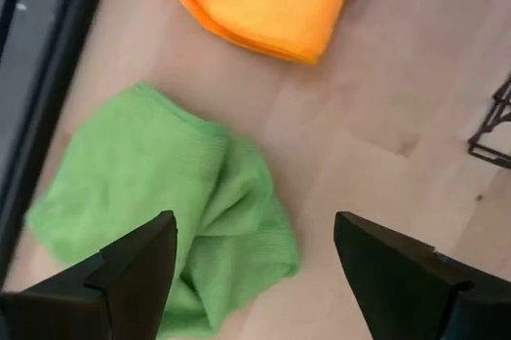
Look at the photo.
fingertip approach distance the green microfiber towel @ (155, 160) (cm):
7.3
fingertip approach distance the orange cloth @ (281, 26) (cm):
9.7
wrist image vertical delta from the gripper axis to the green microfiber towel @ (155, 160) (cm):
up 0.4
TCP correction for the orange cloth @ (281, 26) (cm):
right 1.9 / up 7.4
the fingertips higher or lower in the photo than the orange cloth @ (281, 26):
lower
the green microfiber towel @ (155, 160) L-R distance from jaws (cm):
left 5.1
